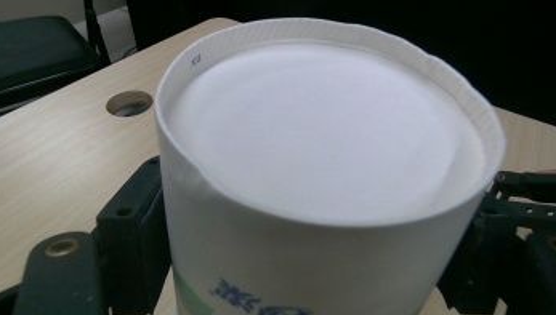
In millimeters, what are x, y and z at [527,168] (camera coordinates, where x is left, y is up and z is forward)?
(-237, -11, 344)

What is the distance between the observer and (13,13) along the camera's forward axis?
128.0cm

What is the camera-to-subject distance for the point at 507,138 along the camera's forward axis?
0.376m

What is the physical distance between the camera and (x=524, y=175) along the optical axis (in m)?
0.233

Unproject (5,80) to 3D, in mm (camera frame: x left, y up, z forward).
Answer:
(656, 185, 789)

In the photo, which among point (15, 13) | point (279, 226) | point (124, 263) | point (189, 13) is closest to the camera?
point (279, 226)

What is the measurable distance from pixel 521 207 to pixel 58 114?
40.8 cm

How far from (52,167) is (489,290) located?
32.8 centimetres

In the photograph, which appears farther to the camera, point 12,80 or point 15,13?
point 15,13

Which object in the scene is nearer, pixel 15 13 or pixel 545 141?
pixel 545 141

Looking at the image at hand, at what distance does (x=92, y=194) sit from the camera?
0.277 m

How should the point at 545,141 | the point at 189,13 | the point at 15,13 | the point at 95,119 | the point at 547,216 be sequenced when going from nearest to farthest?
the point at 547,216
the point at 95,119
the point at 545,141
the point at 189,13
the point at 15,13

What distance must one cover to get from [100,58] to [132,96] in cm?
68.0

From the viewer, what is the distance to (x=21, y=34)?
3.065 feet

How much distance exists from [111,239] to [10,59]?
3.441 feet

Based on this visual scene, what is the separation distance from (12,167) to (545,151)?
1.665 feet

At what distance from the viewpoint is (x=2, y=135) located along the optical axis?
0.319m

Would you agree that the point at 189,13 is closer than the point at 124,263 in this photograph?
No

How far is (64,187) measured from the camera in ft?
0.916

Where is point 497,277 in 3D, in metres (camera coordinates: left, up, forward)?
(-0.044, -0.024, 0.073)

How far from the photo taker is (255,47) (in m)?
0.080

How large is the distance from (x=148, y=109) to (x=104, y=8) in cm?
153.6

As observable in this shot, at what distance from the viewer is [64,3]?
55.44 inches
